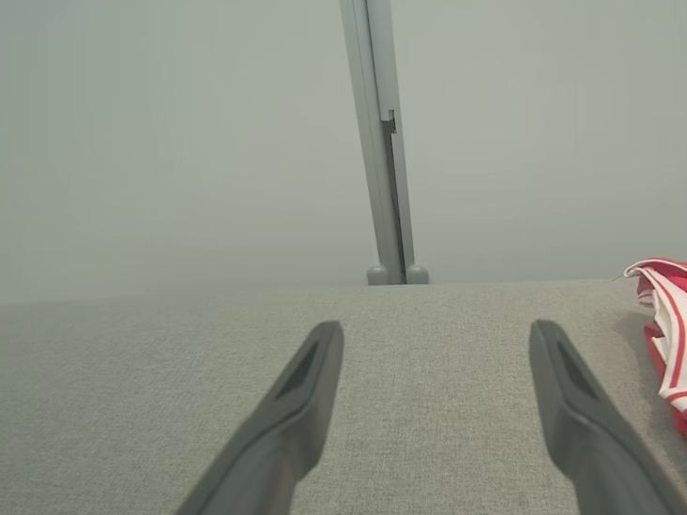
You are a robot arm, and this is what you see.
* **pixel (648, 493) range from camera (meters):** 0.06
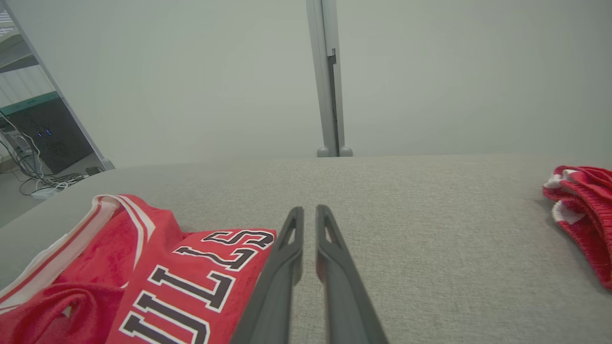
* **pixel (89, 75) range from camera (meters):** 0.80
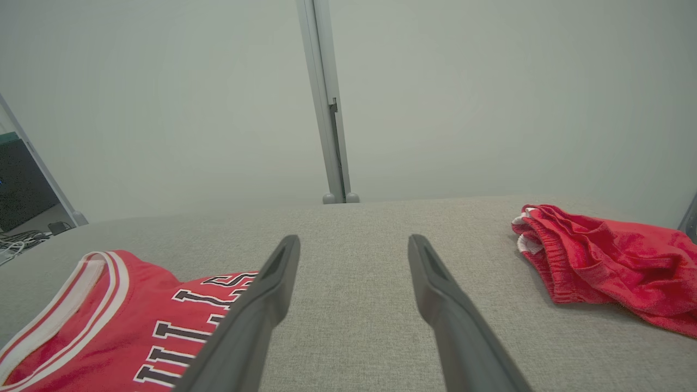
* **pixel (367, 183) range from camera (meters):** 0.79
